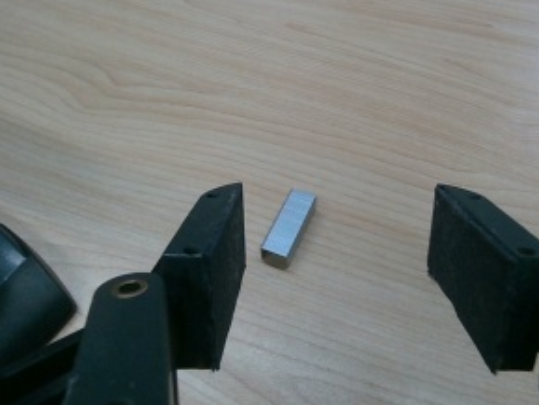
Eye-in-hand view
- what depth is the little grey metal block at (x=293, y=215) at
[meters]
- 0.183 m.
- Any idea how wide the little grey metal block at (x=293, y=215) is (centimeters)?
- 1.3 cm.
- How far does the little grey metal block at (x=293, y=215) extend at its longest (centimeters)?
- 3.7 cm.
